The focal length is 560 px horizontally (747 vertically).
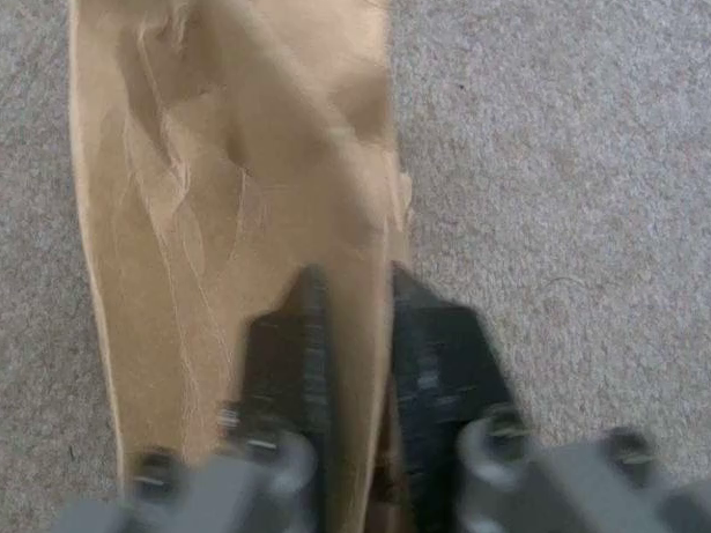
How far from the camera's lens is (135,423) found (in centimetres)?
14.9

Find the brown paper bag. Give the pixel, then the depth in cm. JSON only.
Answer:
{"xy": [232, 169], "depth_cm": 16.7}

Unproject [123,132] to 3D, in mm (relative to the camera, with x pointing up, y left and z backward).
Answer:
(31, 71, -167)

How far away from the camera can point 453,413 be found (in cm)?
10.0

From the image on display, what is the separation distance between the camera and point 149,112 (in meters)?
0.17

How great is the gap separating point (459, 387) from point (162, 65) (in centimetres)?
12.2

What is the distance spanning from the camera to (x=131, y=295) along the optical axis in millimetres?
156

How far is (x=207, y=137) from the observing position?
0.551 ft

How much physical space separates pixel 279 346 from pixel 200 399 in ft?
0.17

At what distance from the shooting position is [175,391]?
0.15 m

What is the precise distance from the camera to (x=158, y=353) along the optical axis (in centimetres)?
15.4

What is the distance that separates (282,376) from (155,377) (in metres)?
0.06

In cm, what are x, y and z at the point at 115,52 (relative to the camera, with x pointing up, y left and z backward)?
(5.1, 7.6, -17.3)

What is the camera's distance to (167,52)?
17.2 cm
